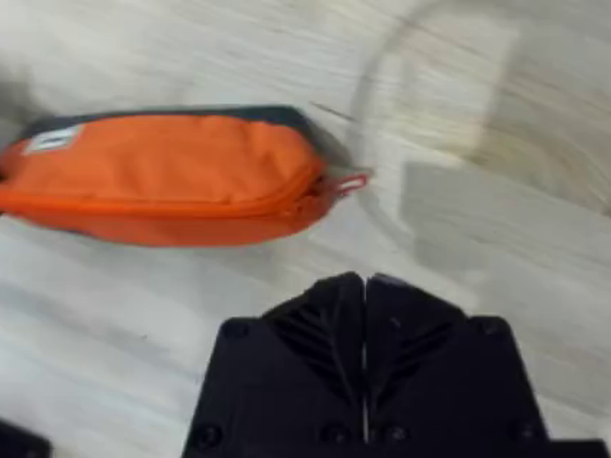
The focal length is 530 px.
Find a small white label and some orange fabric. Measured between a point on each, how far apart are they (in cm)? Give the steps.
Small white label: at (58, 138), depth: about 32.3 cm
Orange fabric: at (167, 180), depth: about 28.3 cm
Difference across the image: about 8.8 cm
Depth difference = 32.3 - 28.3 = 4.0 cm
Straight-line distance = sqrt(difference across the image^2 + depth difference^2) = sqrt(8.8^2 + 4.0^2) = 9.7 cm
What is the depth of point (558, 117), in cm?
31.6
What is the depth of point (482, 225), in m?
0.347
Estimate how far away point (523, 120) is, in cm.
32.0
